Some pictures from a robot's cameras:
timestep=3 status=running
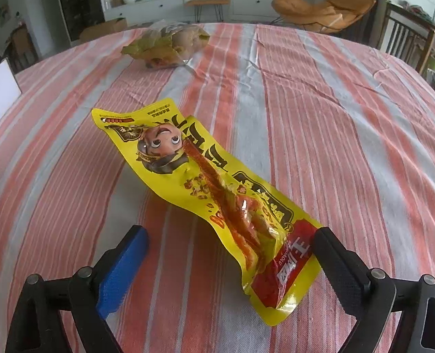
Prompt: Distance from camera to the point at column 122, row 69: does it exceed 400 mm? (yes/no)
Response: No.

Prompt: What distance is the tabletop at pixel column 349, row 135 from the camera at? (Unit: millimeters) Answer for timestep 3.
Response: 160 mm.

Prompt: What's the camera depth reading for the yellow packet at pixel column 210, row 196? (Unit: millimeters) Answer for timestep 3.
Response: 103 mm.

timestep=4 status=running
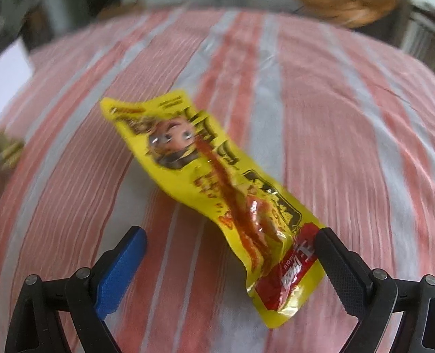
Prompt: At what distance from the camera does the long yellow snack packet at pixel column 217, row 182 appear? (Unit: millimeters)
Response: 107 mm.

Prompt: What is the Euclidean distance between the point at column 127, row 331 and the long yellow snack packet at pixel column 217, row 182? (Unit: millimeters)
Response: 103 mm.

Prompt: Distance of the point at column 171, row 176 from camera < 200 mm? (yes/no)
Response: Yes.

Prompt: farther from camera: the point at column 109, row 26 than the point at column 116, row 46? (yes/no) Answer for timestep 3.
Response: Yes.

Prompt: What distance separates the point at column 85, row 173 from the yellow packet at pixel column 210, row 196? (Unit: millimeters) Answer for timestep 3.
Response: 116 mm.

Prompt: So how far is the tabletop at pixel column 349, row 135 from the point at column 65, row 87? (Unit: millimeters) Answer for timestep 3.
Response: 391 mm.

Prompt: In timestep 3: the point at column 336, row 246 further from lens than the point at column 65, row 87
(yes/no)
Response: No.

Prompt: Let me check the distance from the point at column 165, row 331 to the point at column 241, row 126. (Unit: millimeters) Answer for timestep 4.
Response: 150 mm.

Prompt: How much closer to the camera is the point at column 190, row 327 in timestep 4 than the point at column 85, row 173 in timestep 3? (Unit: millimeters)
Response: 57 mm.

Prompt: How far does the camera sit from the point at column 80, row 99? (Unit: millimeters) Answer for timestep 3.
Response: 220 mm.

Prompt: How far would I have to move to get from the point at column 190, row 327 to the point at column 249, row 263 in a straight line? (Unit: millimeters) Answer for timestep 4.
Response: 52 mm.

